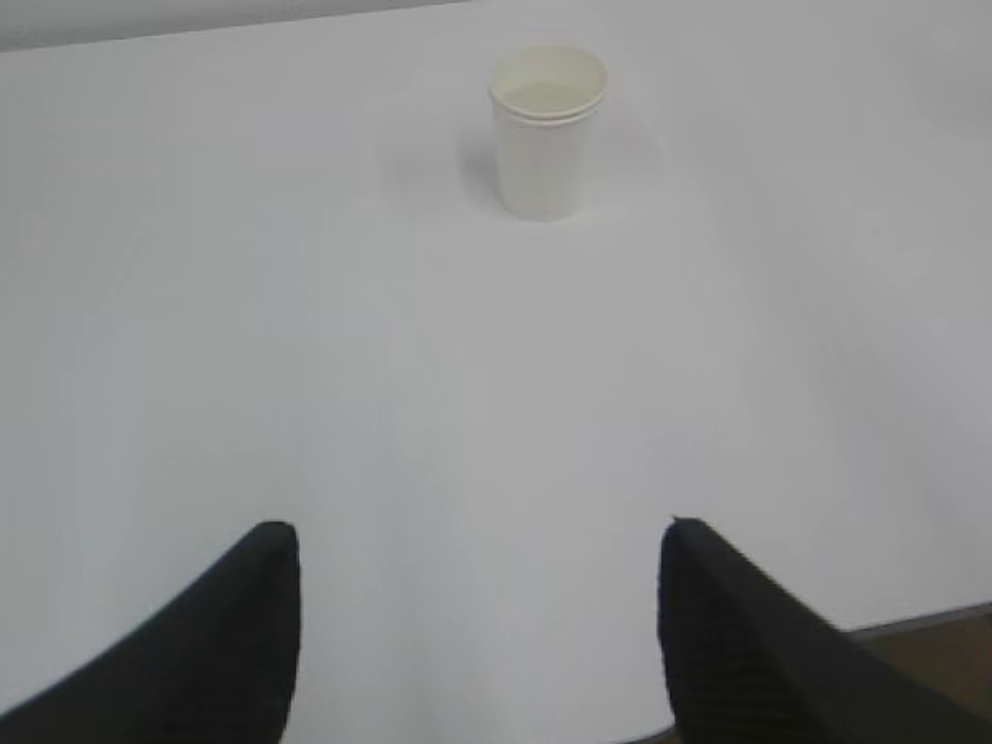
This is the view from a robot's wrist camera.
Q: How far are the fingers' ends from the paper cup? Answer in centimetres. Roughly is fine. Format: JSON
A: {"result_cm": 42}
